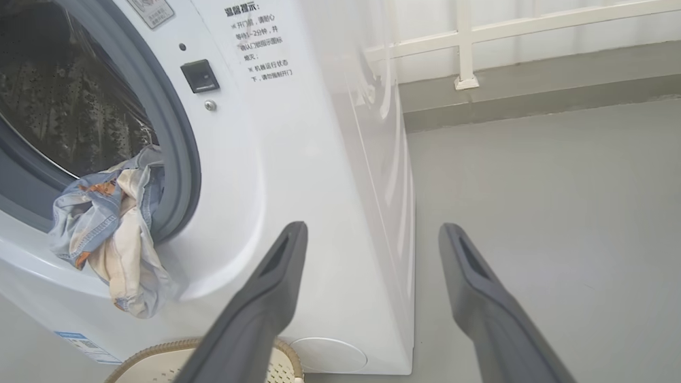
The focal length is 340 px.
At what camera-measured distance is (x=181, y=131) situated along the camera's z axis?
285mm

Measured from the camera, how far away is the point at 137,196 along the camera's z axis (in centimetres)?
37.4

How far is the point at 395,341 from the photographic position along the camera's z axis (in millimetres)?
395

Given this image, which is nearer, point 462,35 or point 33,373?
point 33,373

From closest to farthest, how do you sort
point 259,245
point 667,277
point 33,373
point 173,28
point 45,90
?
point 173,28 → point 259,245 → point 667,277 → point 45,90 → point 33,373

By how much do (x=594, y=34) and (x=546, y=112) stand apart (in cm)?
33.0

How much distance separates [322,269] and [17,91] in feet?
1.708

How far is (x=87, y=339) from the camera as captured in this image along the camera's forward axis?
0.552m

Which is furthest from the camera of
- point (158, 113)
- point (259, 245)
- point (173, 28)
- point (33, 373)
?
point (33, 373)

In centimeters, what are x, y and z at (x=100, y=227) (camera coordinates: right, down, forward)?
(-25.7, 3.9, 37.1)

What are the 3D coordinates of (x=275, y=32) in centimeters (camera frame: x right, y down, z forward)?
(-3.9, -9.6, 20.8)

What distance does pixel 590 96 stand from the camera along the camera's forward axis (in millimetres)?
886

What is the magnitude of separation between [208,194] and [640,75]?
113.0 cm

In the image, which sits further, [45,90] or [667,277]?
[45,90]

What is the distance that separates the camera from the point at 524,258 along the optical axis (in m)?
0.573

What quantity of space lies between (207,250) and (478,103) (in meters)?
0.867

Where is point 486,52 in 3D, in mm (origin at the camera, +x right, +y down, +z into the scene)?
(475, -454, 1071)

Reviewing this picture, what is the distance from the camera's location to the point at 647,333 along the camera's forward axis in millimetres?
414

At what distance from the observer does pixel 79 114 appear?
60.7 cm

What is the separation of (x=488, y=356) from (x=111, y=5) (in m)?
0.299

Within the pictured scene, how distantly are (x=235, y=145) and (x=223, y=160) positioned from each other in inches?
0.90

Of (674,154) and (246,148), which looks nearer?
(246,148)

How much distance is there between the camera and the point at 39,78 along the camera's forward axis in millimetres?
552
